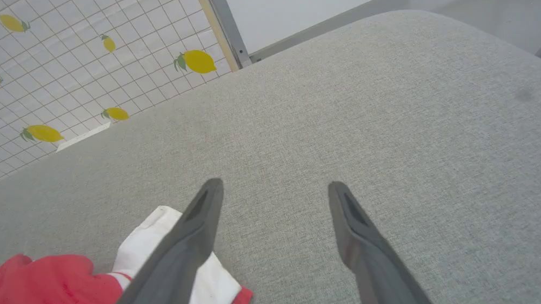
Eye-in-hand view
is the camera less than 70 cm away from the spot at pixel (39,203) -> yep
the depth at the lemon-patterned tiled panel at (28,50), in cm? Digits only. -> 72.1
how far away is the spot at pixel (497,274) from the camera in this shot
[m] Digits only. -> 0.149
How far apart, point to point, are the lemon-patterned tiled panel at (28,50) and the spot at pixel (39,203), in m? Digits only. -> 0.661
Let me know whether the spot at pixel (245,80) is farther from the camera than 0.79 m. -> nope
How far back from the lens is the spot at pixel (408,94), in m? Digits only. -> 0.261
